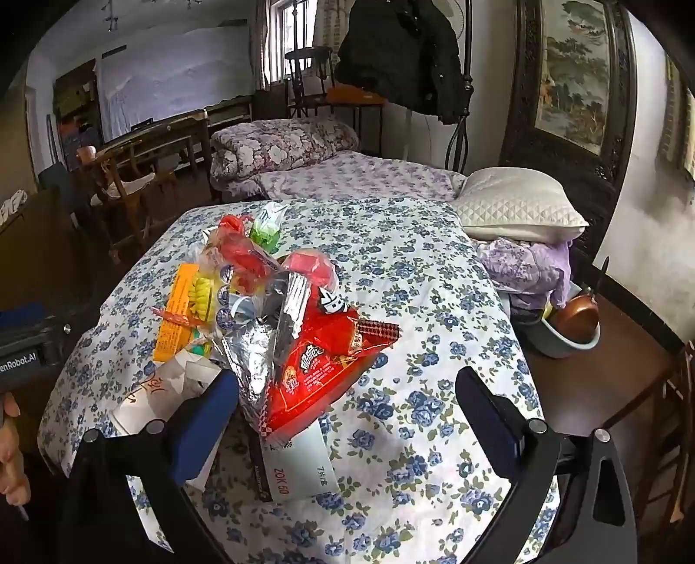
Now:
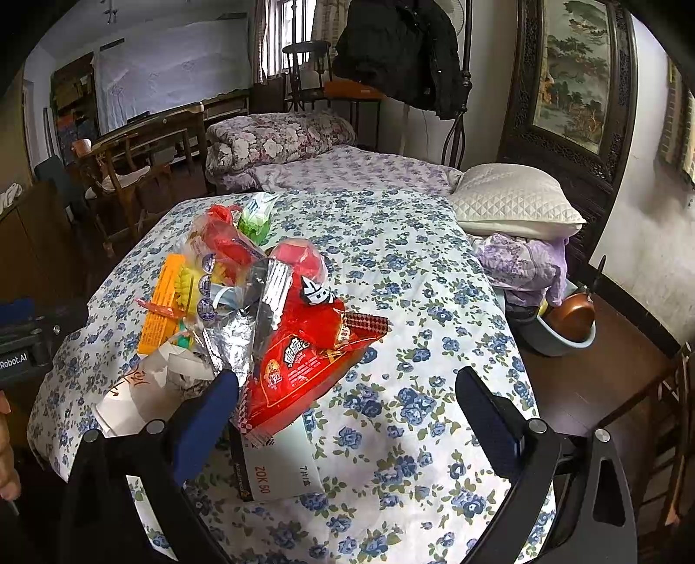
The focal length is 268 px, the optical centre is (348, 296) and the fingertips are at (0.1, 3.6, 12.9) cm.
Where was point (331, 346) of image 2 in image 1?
[345, 352]
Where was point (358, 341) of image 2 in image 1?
[371, 347]
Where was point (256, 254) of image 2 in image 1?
[271, 264]
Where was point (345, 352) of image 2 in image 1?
[357, 358]
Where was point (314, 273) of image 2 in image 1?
[326, 282]
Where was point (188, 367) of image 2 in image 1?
[205, 374]
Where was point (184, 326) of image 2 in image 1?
[199, 334]
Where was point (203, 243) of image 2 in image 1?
[219, 254]
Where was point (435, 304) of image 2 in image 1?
[442, 310]
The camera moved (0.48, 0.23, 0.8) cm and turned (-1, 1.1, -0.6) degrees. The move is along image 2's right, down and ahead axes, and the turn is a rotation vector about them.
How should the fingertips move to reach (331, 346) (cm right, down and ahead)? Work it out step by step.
Same point in image 1: (345, 352)
Lens distortion: small
Corrected for the turn = (345, 352) rotated by (1, -1.1, 0.6) degrees = (339, 347)
Shift in x = 339 - 331 = 8 px, too small to triangulate
Depth: about 13.6 cm
Right of the camera = (x - centre x) * depth / focal length = (331 - 348) * 13.6 / 268 = -0.9 cm
Down from the camera = (y - centre y) * depth / focal length = (346 - 296) * 13.6 / 268 = 2.5 cm
From the fingertips = (right, down, depth) - fingertips = (-0.9, 2.5, 13.6) - (0.1, 3.6, 12.9) = (-1.0, -1.1, 0.7) cm
Would the fingertips close on that exact spot? maybe
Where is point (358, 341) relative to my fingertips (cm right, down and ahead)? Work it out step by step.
Same point in image 1: (371, 347)
Lens distortion: small
Corrected for the turn = (371, 347) rotated by (1, -1.1, 0.6) degrees = (365, 342)
Shift in x = 365 - 358 = 7 px, too small to triangulate
Depth: about 14.0 cm
Right of the camera = (x - centre x) * depth / focal length = (358 - 348) * 14.0 / 268 = 0.5 cm
Down from the camera = (y - centre y) * depth / focal length = (341 - 296) * 14.0 / 268 = 2.4 cm
From the fingertips = (right, down, depth) - fingertips = (0.5, 2.4, 14.0) - (0.1, 3.6, 12.9) = (0.4, -1.2, 1.1) cm
Would the fingertips close on that exact spot? maybe
